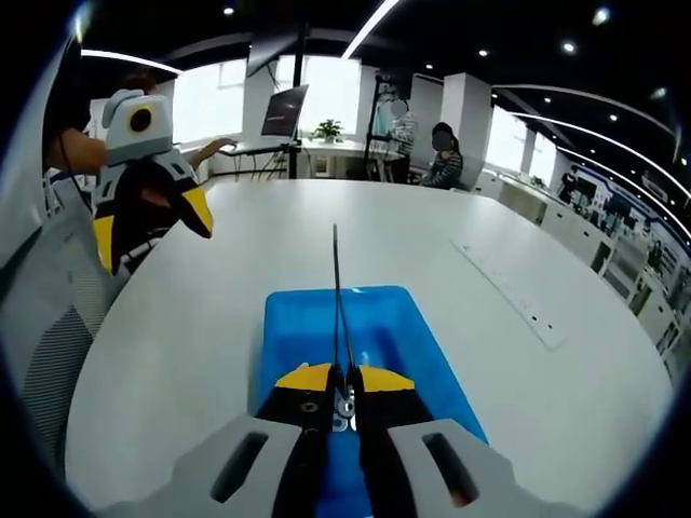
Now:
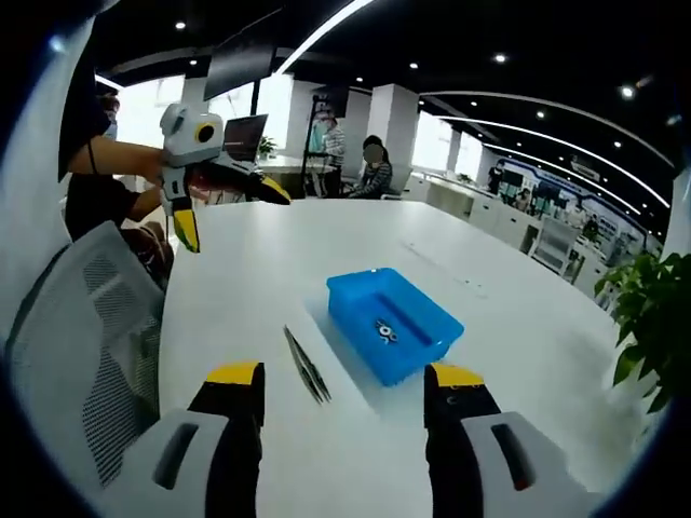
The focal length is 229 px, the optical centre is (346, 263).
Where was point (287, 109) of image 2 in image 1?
[356, 94]
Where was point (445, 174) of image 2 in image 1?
[519, 175]
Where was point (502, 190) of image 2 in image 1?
[575, 200]
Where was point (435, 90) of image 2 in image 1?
[508, 82]
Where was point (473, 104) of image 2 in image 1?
[546, 100]
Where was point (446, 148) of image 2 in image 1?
[520, 148]
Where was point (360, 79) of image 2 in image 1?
[429, 66]
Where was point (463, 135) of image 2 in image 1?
[538, 136]
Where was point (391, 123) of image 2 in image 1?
[464, 115]
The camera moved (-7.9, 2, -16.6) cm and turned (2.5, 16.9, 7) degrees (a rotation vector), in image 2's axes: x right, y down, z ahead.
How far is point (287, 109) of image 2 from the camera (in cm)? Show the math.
Same point in image 1: (356, 94)
Lens distortion: too large to triangulate
Estimated depth ≈ 363.6 cm
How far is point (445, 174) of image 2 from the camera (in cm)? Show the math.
Same point in image 1: (519, 175)
Lens distortion: too large to triangulate
Estimated depth ≈ 518.6 cm
